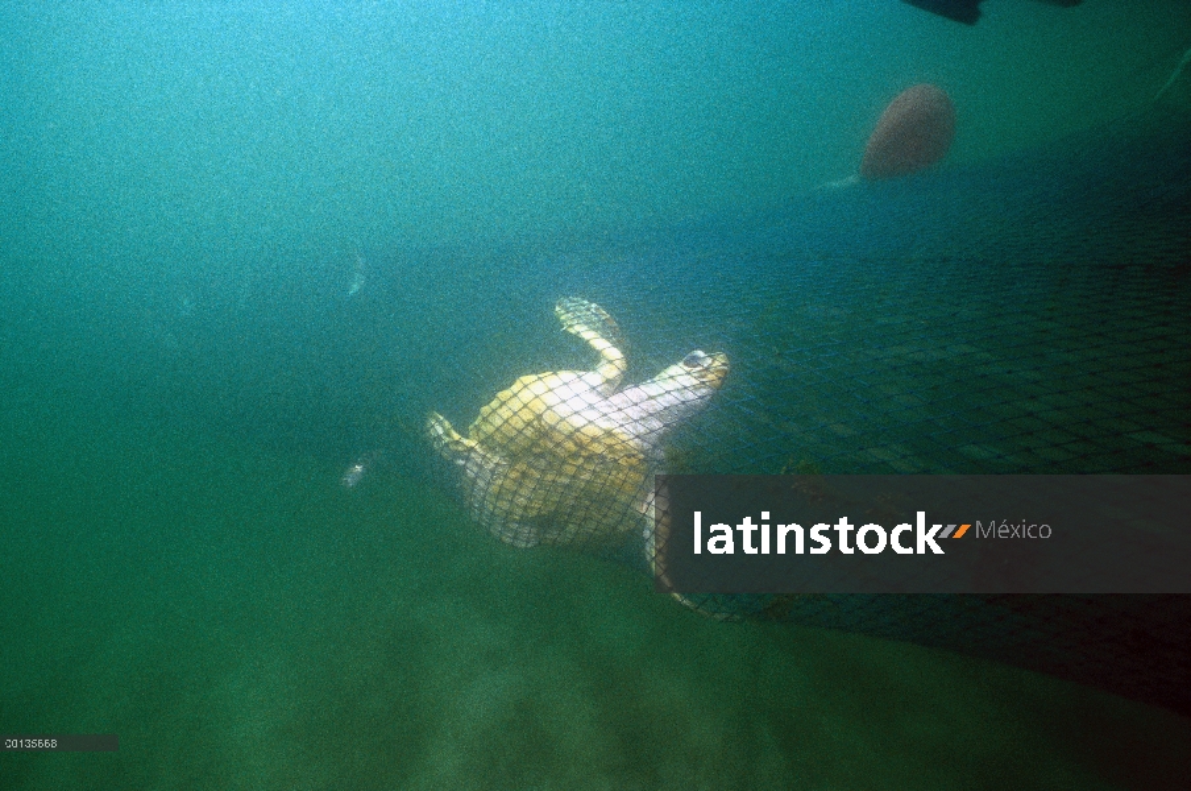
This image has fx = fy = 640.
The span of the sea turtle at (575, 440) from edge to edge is 0.52 metres.
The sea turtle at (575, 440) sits 1.63 metres from the camera.
